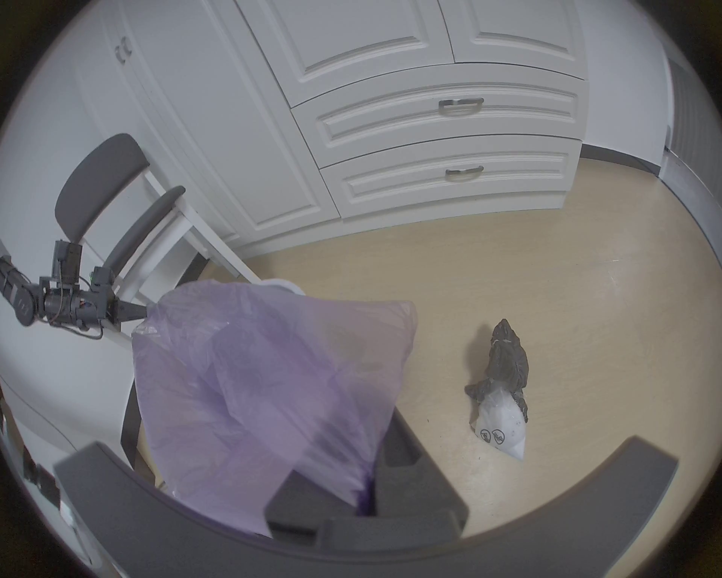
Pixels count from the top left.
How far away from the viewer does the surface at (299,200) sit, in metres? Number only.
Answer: 0.588
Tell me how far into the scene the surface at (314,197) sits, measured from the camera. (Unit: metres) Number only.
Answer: 0.576
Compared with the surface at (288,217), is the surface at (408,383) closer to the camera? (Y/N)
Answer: Y
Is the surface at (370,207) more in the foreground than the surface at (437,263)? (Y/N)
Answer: N
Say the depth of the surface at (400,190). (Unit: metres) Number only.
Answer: 0.534
